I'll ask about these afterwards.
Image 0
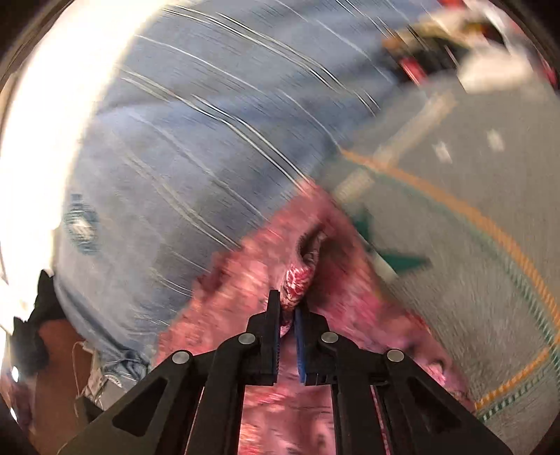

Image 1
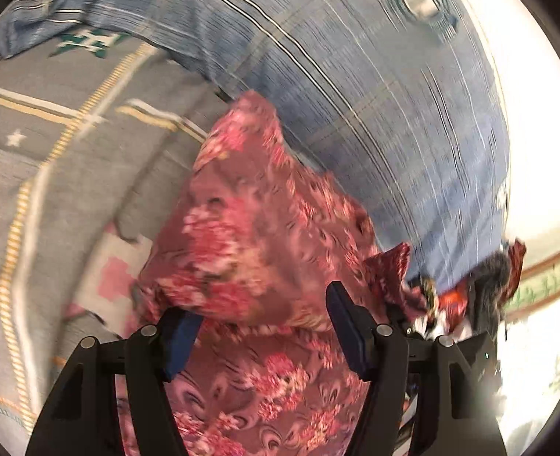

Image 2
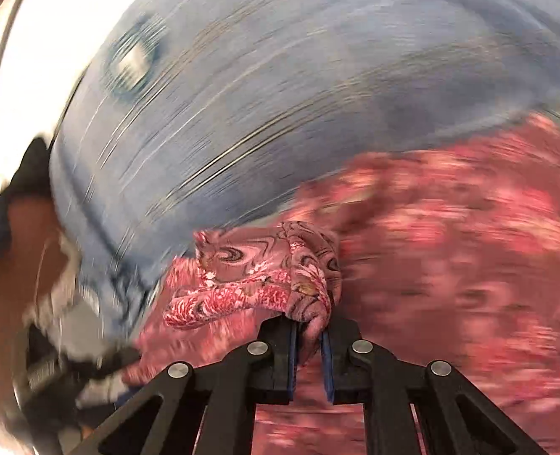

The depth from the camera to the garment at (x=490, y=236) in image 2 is 11.7 cm.
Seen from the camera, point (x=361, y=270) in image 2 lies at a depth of 16.2 cm.
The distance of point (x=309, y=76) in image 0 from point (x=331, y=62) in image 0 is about 4.1 cm.
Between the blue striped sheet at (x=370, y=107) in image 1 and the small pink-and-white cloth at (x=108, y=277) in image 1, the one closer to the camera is the small pink-and-white cloth.
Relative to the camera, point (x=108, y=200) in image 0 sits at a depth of 26.3 cm.
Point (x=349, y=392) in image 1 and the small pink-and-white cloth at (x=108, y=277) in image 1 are 24.4 cm apart.
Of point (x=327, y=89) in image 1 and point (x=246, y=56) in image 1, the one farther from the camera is point (x=327, y=89) in image 1.
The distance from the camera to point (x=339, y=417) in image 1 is 16.7 cm.
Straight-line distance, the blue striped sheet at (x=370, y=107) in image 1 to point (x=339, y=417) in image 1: 35.9 cm.
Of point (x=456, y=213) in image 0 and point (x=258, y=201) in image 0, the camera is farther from point (x=258, y=201) in image 0.
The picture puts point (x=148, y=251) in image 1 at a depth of 10.8 cm.
